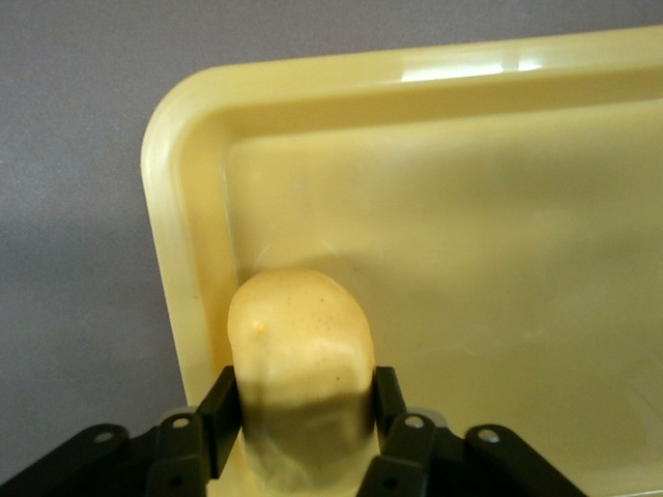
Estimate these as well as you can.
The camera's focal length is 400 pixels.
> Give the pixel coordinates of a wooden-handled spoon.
Not in view.
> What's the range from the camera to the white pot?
Not visible.
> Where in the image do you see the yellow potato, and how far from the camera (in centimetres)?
(301, 362), 13.1cm
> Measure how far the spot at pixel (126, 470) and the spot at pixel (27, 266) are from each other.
Roughly 13.4cm.
